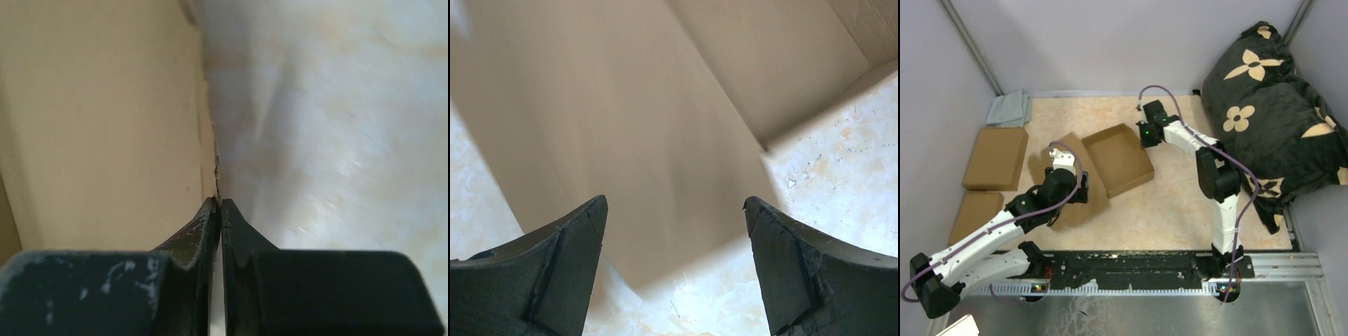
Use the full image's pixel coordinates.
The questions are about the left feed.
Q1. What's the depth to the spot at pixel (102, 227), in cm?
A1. about 21.4 cm

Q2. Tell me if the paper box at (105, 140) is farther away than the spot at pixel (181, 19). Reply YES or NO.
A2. YES

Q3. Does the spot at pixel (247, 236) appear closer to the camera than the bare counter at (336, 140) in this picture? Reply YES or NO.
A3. YES

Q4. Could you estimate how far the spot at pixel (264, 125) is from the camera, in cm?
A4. about 16.6 cm

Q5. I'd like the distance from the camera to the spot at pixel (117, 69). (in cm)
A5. about 17.3 cm

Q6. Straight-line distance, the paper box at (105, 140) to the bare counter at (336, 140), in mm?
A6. about 151 mm

